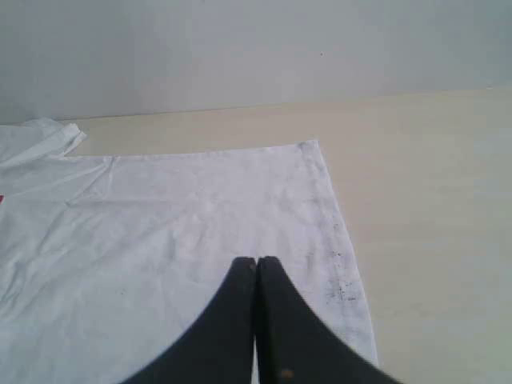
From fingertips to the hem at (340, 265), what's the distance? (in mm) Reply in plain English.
Measured at the fingertips, my distance to the hem at (340, 265) is 258 mm.
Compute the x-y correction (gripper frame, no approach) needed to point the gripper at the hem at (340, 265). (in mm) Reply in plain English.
The in-plane displacement from the gripper axis to the hem at (340, 265) amounts to 81 mm right and 130 mm down.
